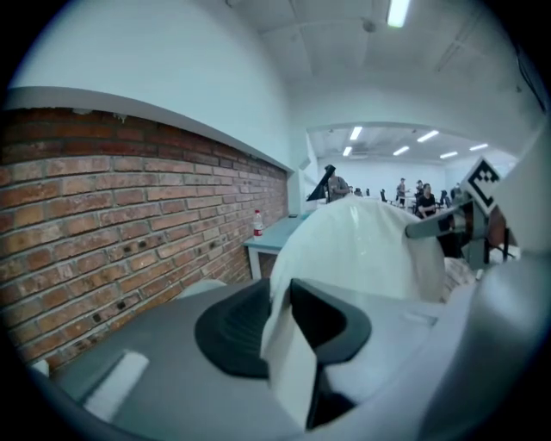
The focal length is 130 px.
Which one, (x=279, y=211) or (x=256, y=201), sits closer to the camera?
(x=256, y=201)

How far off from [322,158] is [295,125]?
4.028 m

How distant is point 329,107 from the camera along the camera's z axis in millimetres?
1583

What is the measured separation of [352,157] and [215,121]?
232.51 inches

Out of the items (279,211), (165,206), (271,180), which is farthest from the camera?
(279,211)

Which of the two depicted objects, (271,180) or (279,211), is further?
(279,211)

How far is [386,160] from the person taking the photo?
419.5cm

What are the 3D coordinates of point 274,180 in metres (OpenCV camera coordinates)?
(-0.020, -0.423, 1.506)

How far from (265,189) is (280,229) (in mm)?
438

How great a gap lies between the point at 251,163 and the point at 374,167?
5.769 m

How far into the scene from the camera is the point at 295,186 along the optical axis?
1.974 metres

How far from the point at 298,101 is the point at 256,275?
2.566m

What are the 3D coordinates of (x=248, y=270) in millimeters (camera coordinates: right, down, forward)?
(-224, 441, 999)

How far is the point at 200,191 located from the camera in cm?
60.2

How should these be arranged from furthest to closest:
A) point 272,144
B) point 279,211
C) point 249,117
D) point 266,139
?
point 279,211
point 272,144
point 266,139
point 249,117

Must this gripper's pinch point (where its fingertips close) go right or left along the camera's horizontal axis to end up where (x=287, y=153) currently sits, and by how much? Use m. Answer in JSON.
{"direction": "right", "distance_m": 0.135}

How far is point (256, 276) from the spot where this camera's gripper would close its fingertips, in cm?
101.9

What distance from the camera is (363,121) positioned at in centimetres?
144.7

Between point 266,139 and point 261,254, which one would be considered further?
point 261,254

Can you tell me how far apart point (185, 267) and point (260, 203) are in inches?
32.39

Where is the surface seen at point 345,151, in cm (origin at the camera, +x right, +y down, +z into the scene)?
(288.4, -268.7, 466.8)

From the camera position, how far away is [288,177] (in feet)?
6.498

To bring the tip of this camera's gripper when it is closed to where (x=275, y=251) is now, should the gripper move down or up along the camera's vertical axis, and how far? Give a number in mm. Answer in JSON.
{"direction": "down", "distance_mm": 186}

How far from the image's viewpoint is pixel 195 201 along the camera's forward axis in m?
0.574

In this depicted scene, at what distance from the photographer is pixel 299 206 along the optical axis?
2.000m

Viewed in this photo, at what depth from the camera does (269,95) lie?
1039 mm

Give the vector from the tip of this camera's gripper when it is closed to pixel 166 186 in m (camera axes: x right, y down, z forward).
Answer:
(-0.460, -0.175, 0.326)
